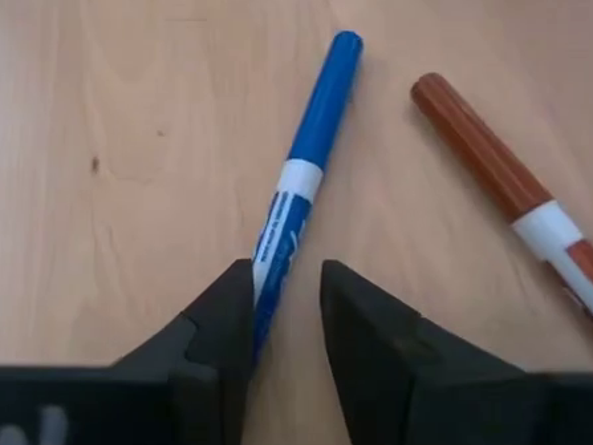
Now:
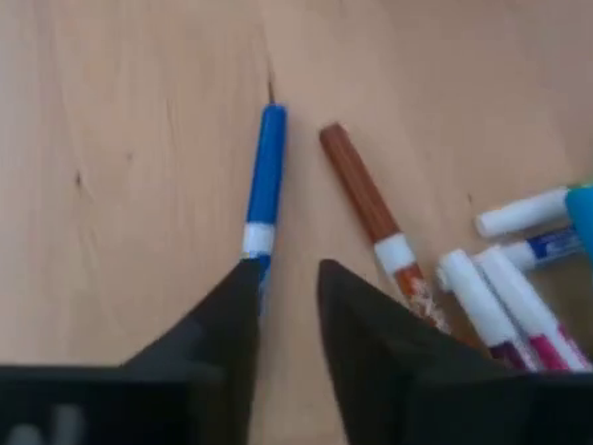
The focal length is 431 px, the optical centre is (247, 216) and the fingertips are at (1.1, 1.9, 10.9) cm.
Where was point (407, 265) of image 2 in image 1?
[574, 241]
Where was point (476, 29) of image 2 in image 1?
out of view
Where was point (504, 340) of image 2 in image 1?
out of view
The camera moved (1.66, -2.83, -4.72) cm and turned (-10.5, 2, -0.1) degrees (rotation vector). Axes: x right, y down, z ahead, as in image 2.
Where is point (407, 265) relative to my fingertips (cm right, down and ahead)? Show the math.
Same point in image 1: (574, 241)
Lens distortion: small
Without the rotation = (574, 241) rotated by (10.5, -2, 0.1) degrees = (553, 163)
Shift in x = 553 - 407 = 146 px
Pixels from centre = 553 - 247 = 306 px
Depth = (focal length * move right - pixels from centre * move ahead) / shift = (431 * 1.66 - 306 * (-4.72)) / 146 = (715.46 - (-1444.32)) / 146 = 2159.78 / 146 = 14.8 cm
Right of the camera = (x - centre x) * depth / focal length = (407 - 247) * 14.8 / 431 = 5.5 cm
Down from the camera = (y - centre y) * depth / focal length = (265 - 216) * 14.8 / 431 = 1.7 cm
Offset = (right, down, depth) - fingertips = (5.5, 1.7, 14.8) - (1.1, 1.9, 10.9) = (4.4, -0.2, 3.9) cm
Would the fingertips close on that exact spot? no
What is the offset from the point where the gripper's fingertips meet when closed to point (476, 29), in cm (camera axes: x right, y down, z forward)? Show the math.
Same point in image 1: out of view, so can't triangulate
Depth by eye ≈ 16.6 cm
Right of the camera = (x - centre x) * depth / focal length = (476 - 247) * 16.6 / 431 = 8.8 cm
Down from the camera = (y - centre y) * depth / focal length = (29 - 216) * 16.6 / 431 = -7.2 cm
Offset = (right, down, depth) - fingertips = (8.8, -7.2, 16.6) - (1.1, 1.9, 10.9) = (7.7, -9.1, 5.7) cm
Would the fingertips close on that exact spot? no
